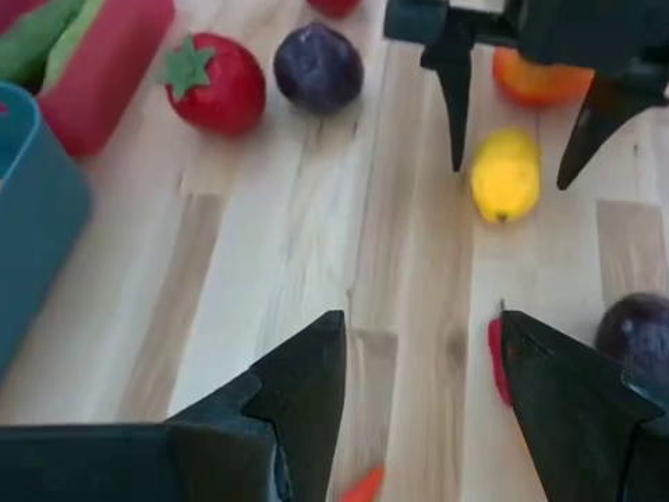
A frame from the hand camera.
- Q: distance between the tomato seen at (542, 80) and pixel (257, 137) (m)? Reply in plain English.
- roughly 0.212 m
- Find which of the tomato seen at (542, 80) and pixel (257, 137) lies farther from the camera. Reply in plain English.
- Pixel (257, 137).
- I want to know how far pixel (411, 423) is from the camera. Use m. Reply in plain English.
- The depth is 0.258 m.
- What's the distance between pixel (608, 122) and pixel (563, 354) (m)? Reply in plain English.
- Looks like 0.219 m.
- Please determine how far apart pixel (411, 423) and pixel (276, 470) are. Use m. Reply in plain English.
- Around 0.218 m, point to point.
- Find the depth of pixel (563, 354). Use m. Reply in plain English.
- 0.076 m or so.
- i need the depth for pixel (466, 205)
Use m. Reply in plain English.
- The depth is 0.313 m.
